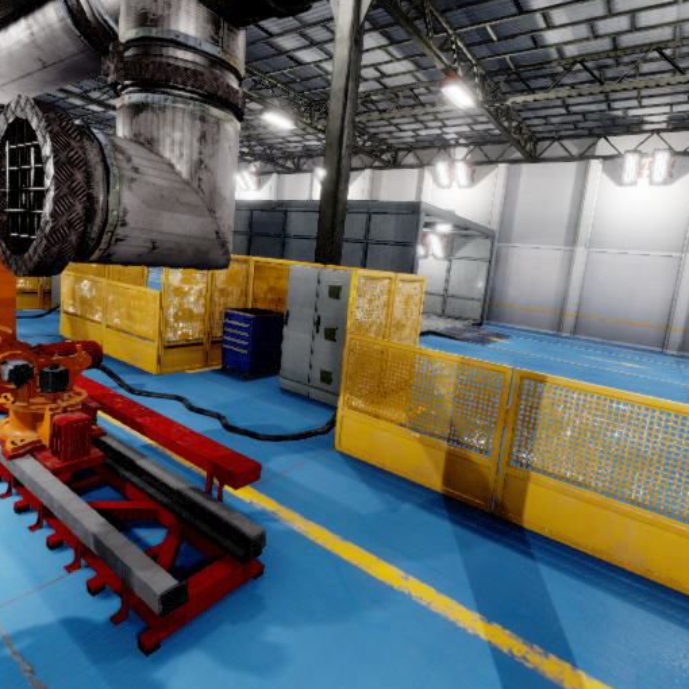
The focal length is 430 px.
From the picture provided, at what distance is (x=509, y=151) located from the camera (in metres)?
20.9

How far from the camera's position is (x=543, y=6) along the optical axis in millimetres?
10283

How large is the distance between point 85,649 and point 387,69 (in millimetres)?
16861

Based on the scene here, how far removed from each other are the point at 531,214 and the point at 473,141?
491cm

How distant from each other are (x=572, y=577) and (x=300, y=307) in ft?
17.0

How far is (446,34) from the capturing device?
39.0 ft

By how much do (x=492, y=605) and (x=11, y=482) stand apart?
13.4 feet

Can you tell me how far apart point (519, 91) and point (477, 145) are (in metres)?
6.62

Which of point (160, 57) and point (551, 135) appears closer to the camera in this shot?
point (160, 57)

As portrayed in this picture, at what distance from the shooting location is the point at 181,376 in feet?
25.9

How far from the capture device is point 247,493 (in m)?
4.34

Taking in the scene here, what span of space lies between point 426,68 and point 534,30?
3.83 metres

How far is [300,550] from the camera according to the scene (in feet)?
11.8

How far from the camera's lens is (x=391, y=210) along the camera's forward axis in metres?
14.3

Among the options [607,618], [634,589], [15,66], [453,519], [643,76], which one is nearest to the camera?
[15,66]

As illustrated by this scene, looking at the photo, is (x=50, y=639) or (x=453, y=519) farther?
(x=453, y=519)

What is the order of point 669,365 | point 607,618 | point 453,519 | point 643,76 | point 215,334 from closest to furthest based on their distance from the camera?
point 607,618
point 453,519
point 215,334
point 643,76
point 669,365

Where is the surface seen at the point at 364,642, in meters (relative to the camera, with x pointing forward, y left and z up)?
(2.82, -0.13, -1.85)

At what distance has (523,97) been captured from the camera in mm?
13380

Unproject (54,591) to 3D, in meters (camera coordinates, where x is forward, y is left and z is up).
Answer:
(2.97, 1.90, -1.61)

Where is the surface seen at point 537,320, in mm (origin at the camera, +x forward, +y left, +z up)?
(20976, -9406, 1213)

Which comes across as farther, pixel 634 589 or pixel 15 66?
pixel 634 589

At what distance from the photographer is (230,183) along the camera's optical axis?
6.05 ft
